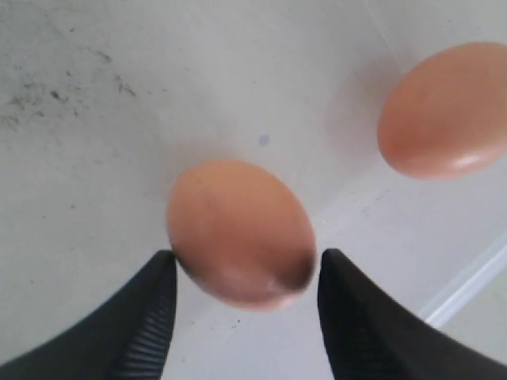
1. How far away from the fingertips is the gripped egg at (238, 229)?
2.3 centimetres
